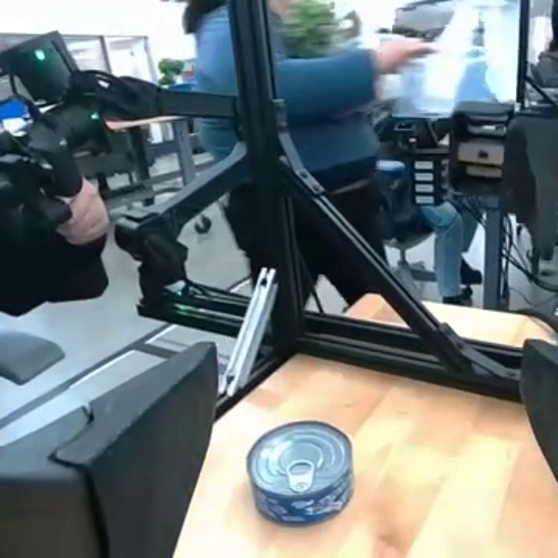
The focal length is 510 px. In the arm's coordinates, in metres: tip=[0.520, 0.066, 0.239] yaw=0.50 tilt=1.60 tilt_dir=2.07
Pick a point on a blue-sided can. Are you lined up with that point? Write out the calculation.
Blue-sided can: at (299, 468)
Where the gripper would land if it went straight down: below the picture
Error right in the picture: about -0.051 m
Error up in the picture: about 0.222 m
Picture right, in the arm's axes = (cos(yaw), sin(yaw)) = (cos(0.50), sin(0.50)) = (0.878, 0.479)
Picture up, in the arm's axes = (-sin(yaw), cos(yaw)) = (-0.479, 0.878)
Move = error right * picture right + error up * picture up = -0.051 * (0.878, 0.479) + 0.222 * (-0.479, 0.878) = (-0.151, 0.170) m
New position = tip + move = (0.520, 0.066) + (-0.151, 0.170) = (0.369, 0.236) m
Length of the move = sqrt((-0.151)^2 + 0.170^2) = 0.227 m
Lined up (within 0.02 m)? 0.227 >= 0.02, so no
